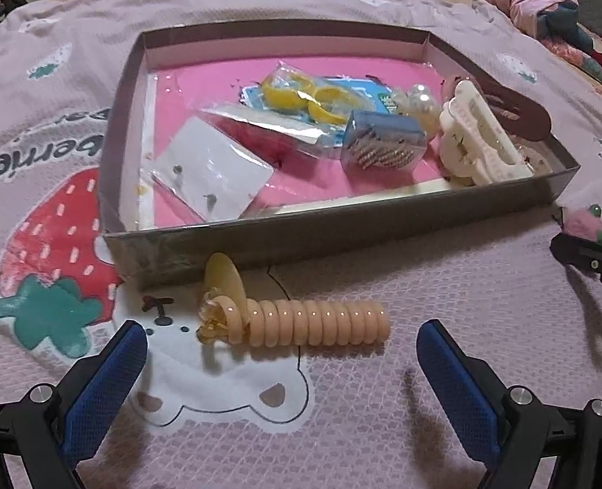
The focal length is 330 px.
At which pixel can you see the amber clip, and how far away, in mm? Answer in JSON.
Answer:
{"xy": [221, 301], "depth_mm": 116}

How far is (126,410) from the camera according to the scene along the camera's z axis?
0.333ft

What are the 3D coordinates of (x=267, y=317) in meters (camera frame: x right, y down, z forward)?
(-0.012, 0.026, 0.118)

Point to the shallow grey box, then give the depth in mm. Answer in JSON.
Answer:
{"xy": [183, 244], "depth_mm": 117}

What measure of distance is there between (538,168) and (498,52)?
0.328 m

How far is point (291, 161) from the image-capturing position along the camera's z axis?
18.9 cm

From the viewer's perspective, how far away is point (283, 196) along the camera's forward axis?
0.174 meters

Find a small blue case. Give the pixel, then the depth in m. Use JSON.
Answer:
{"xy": [381, 141], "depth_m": 0.173}

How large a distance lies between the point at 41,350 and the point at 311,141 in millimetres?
167

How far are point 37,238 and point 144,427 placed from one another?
117mm

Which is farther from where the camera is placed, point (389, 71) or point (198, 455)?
point (389, 71)

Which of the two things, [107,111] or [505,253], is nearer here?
[505,253]

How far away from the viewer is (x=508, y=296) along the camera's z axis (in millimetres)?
153

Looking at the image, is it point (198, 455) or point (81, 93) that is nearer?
point (198, 455)

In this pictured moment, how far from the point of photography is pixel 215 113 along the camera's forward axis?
0.177m

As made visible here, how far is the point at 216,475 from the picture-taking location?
94 millimetres

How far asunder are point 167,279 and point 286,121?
11.1 cm

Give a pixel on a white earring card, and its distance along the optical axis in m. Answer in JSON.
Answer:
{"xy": [213, 173], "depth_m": 0.160}

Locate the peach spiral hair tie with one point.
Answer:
[313,325]

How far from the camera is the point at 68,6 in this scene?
1.253 feet

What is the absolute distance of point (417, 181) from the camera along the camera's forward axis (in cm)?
19.5

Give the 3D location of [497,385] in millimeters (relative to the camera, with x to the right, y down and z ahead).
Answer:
(54, 38, 73)
